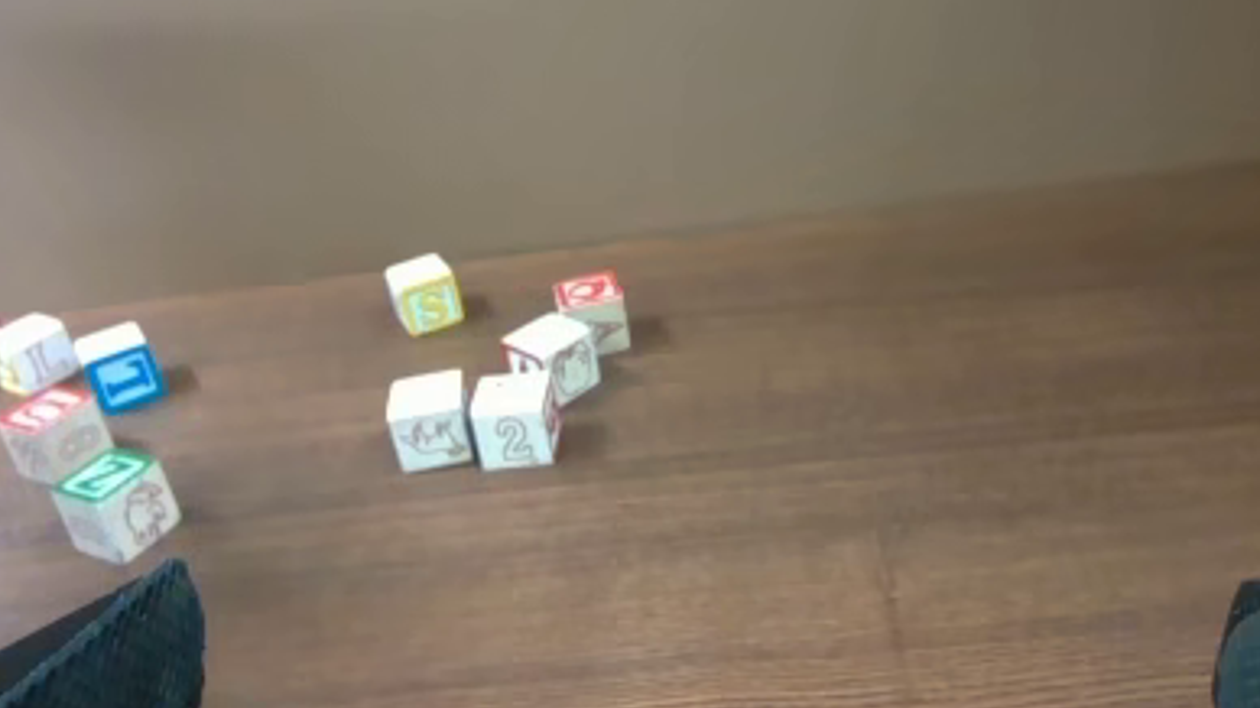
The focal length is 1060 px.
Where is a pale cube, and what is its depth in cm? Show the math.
Location: (514, 414)
Endpoints: (512, 376), (520, 467)
Apparent span = √((520 - 512)² + (467 - 376)²) = 91 px
Physical span ≈ 3.8 cm
Depth = focal length × physical span / apparent span = 1060 × 3.8 / 91 = 44.3 cm
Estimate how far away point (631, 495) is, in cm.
41.9
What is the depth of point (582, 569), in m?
0.382
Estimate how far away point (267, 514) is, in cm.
43.3
